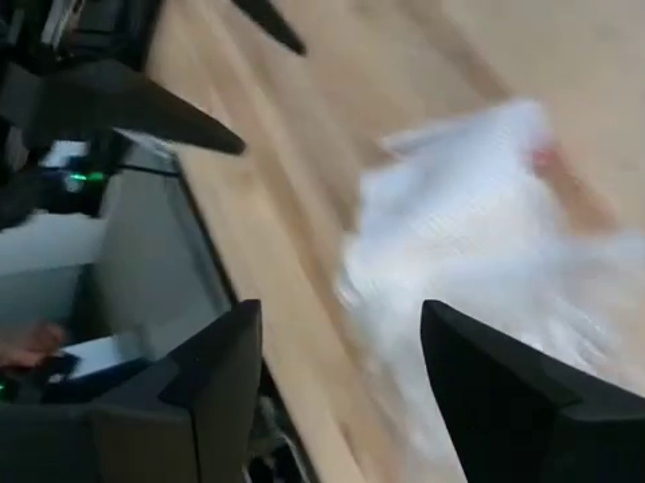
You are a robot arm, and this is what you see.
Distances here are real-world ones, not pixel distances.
Q: need distance the spot at [157, 275] to the spot at [325, 301]
No need to be exact.
A: 233 centimetres
Q: Which is nearest the camera out of the spot at [98, 298] and the spot at [325, 301]?
A: the spot at [325, 301]
Q: Tell which is farther away: the spot at [602, 315] or the spot at [157, 275].
A: the spot at [157, 275]
Q: Need depth of the spot at [433, 175] from the camera. No need to be exact.
A: 21 centimetres
Q: What distance is the spot at [389, 65] from the camera at? No need to be exact.
A: 24 centimetres
Q: The spot at [141, 289] is how far from the camera? No need to be exact.
A: 263 centimetres
Q: Based on this photo, what's the distance between the spot at [141, 289] and the spot at [433, 175]? No need to be exact.
A: 272 centimetres
